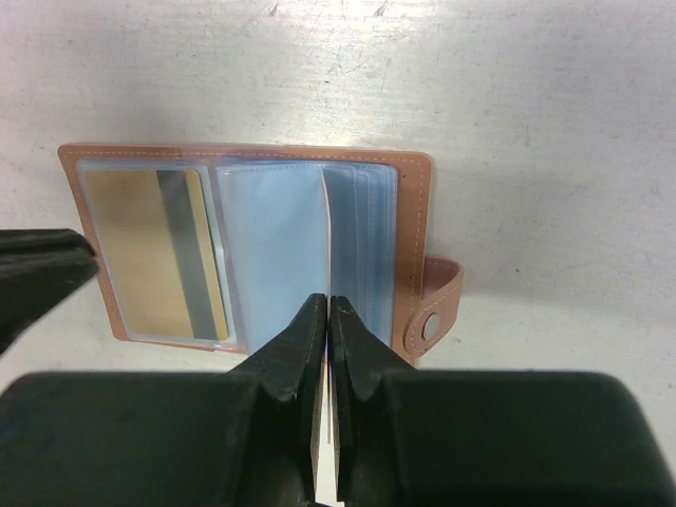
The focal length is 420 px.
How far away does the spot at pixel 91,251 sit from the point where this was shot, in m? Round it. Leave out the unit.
0.14
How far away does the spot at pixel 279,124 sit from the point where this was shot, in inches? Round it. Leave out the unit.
6
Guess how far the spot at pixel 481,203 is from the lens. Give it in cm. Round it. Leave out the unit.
15
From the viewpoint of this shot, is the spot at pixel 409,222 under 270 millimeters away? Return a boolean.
true
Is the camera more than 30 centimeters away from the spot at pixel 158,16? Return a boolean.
false
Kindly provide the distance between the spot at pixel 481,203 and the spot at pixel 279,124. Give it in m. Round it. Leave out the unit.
0.08
